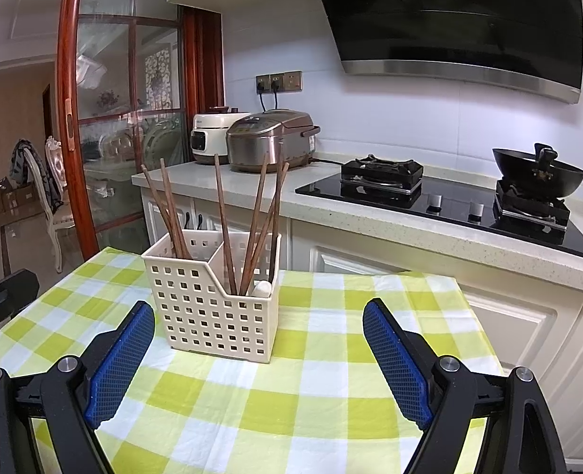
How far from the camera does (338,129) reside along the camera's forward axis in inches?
45.12

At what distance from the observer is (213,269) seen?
323 mm

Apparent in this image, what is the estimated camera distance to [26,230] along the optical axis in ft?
8.798

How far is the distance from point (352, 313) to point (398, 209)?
0.919ft

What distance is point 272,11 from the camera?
1.075 metres

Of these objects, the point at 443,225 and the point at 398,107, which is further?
the point at 398,107

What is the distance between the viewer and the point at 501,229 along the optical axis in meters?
0.500

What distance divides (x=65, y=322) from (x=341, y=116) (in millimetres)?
1152

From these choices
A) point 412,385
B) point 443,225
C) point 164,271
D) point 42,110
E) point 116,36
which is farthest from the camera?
point 42,110

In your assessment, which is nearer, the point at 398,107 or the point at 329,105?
the point at 398,107

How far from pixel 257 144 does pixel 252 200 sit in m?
0.299

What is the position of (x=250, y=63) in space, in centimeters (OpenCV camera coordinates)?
(-18.4, -86.2, 125.4)

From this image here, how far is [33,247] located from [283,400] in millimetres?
3386

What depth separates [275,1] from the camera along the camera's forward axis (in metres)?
1.042

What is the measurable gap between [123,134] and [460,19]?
4.675 feet

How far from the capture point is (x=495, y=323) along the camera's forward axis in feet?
1.602

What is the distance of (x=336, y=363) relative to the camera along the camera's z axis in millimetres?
348

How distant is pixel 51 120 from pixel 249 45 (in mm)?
4580

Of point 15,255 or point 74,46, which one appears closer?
point 74,46

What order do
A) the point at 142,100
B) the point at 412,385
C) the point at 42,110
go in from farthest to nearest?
the point at 42,110
the point at 142,100
the point at 412,385

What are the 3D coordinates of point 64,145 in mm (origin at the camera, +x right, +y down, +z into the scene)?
(-910, -372, 877)

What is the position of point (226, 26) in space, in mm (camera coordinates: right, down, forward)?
(-317, -1126, 1238)

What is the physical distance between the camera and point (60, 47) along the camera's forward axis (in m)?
0.704
